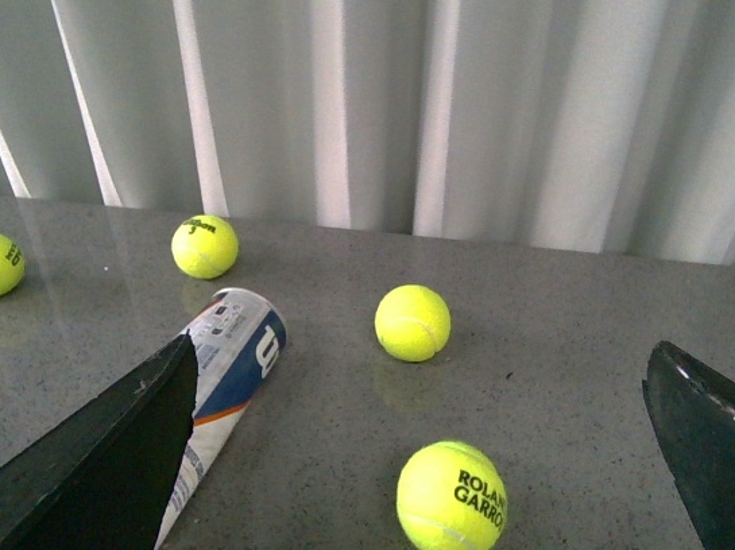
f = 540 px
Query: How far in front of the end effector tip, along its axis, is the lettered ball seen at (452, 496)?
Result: 4.4 in
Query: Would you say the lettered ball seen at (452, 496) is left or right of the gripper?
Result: Right
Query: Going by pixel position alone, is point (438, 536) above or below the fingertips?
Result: Below
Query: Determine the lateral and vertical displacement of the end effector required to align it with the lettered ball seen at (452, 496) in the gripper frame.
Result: 1.5 in right, then 8.3 in down
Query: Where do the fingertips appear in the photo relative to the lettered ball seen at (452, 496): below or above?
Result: Above
